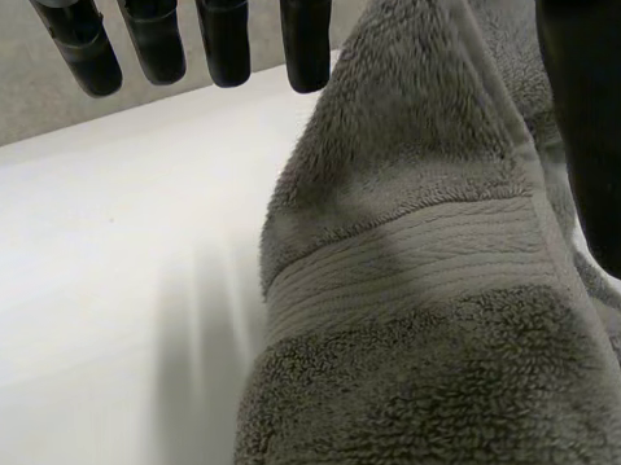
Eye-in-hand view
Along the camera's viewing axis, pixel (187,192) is 39.3 centimeters out.
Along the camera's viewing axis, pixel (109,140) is 58.0 centimeters out.
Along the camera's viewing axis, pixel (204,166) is 43.6 centimeters out.
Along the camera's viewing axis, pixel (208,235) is 32.8 centimeters out.
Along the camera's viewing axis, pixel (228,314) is 25.5 centimeters out.
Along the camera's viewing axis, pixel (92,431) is 20.9 centimeters out.
